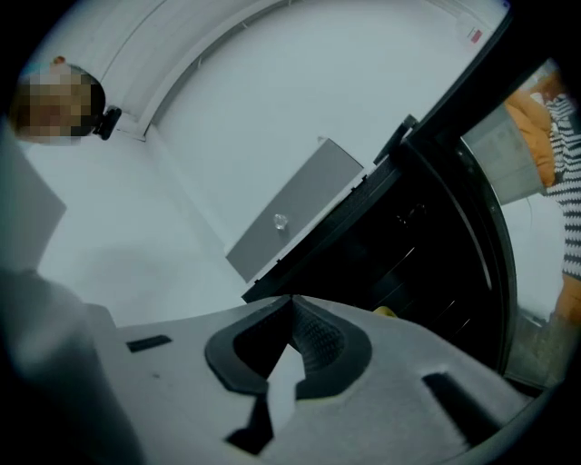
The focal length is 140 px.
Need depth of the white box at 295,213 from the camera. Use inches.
It's about 7.0 inches away.

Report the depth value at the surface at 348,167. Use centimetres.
Roughly 15.1 centimetres.

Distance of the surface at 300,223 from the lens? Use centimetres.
Roughly 17.8 centimetres.

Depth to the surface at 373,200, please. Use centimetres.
Its depth is about 16.9 centimetres.

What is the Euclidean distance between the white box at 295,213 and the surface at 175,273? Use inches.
About 22.9 inches, straight-line.

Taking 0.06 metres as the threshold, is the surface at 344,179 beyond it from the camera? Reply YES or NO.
YES.

